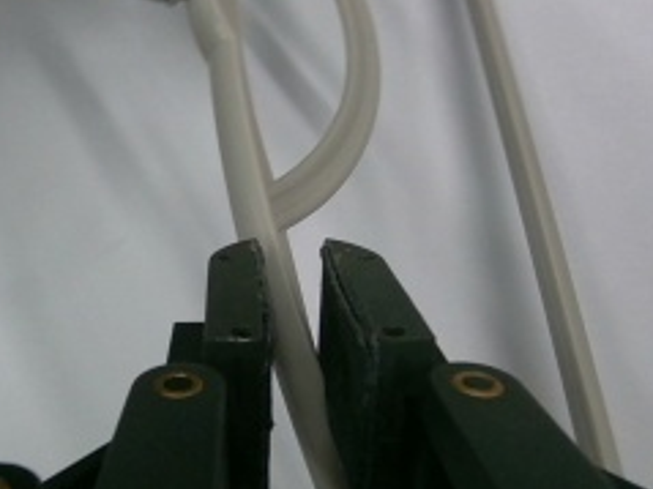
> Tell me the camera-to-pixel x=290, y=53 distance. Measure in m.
0.216m
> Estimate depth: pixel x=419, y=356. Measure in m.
0.078m
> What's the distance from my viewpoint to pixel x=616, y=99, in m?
0.209m
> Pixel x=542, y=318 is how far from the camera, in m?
0.183m
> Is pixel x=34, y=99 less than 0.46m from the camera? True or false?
true
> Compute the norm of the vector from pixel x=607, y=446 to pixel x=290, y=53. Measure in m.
0.158m
